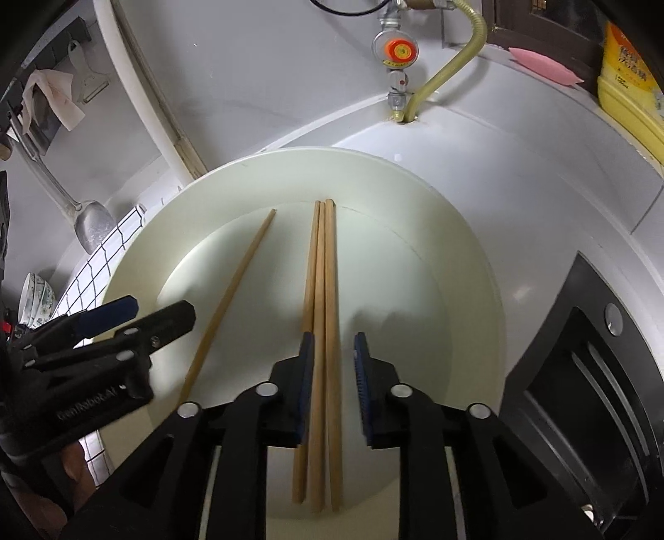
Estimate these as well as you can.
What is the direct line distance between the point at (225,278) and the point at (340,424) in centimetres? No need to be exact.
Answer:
Around 15 centimeters.
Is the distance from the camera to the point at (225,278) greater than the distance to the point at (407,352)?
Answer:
Yes.
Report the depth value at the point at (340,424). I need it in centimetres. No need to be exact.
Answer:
Around 14 centimeters.
